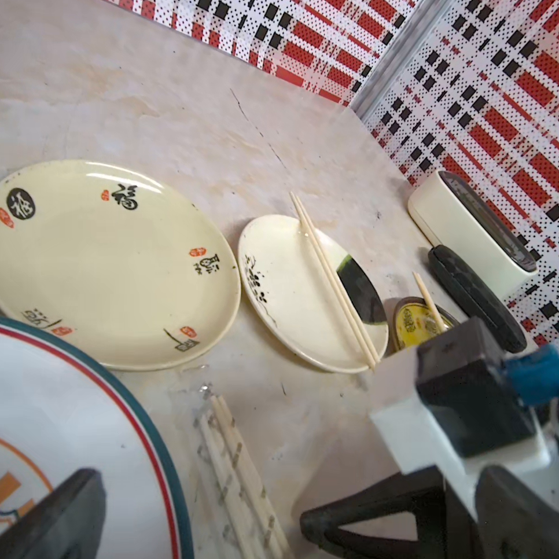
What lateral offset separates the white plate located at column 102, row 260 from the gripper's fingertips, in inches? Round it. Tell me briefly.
Just about 4in to the left.
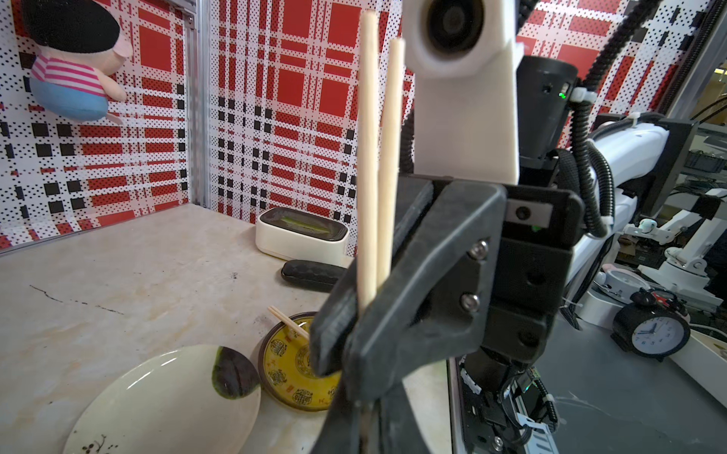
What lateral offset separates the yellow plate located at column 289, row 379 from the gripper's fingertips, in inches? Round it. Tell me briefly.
Just about 4in to the left.
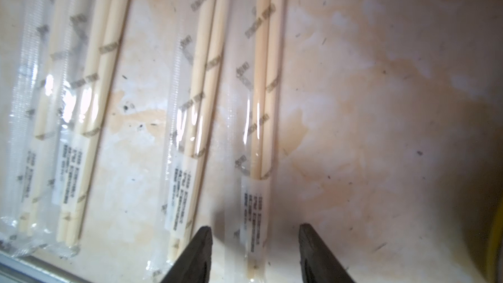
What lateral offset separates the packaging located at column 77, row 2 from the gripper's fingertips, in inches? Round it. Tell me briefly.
Just about 3in to the left.
